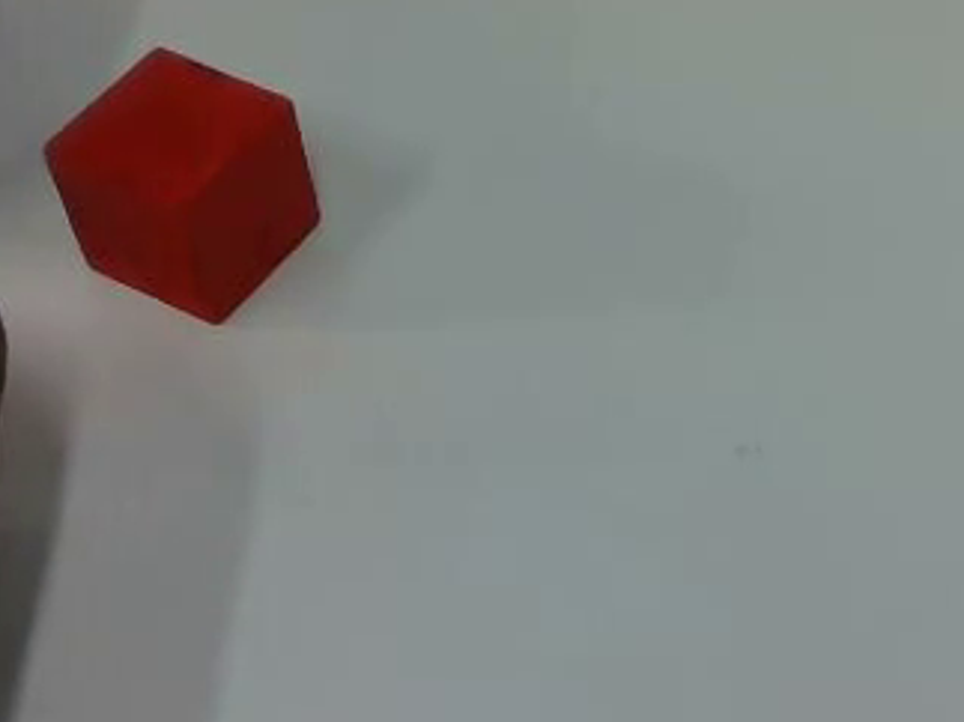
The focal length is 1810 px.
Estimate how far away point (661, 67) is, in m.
0.592
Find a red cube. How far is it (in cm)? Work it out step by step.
Position in the image: (183, 183)
Edges: (98, 270), (275, 92)
Span in pixels = sqrt((275 - 98)^2 + (270 - 92)^2) = 251 px
True span ≈ 7.5 cm
Distance = focal length * true span / span in pixels = 1810 * 7.5 / 251 = 54.1 cm
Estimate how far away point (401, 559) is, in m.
0.470
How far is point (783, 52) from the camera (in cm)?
59.4
